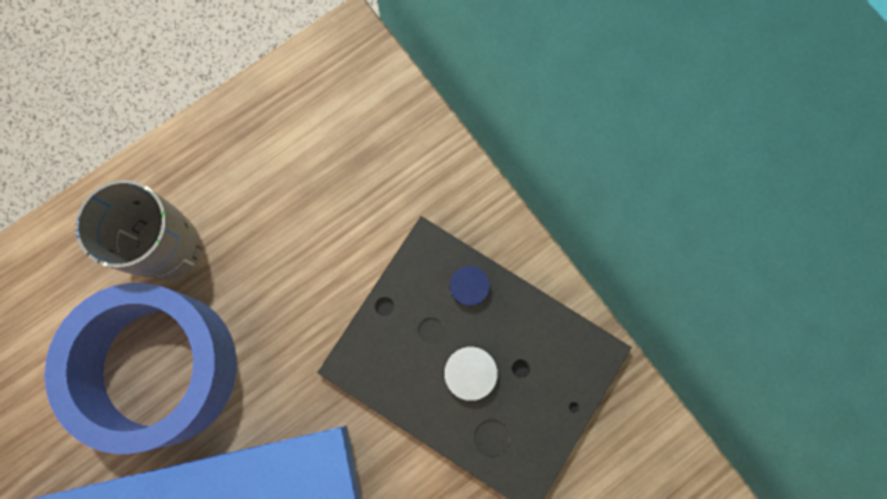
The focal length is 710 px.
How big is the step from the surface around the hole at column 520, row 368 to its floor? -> 1cm
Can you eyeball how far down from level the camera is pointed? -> 79°
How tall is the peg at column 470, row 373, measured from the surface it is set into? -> 1cm
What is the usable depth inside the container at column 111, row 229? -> 7cm
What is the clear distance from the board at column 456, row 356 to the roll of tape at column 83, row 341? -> 6cm
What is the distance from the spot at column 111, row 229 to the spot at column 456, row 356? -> 24cm
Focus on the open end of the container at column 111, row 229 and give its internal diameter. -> 5cm
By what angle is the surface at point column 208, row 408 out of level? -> 89°
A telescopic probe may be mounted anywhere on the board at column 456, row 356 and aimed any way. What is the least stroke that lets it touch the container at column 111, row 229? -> 11cm
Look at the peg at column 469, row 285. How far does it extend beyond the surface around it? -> 1cm
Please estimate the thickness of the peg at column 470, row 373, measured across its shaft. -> 3cm
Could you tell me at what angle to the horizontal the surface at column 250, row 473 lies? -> 0°
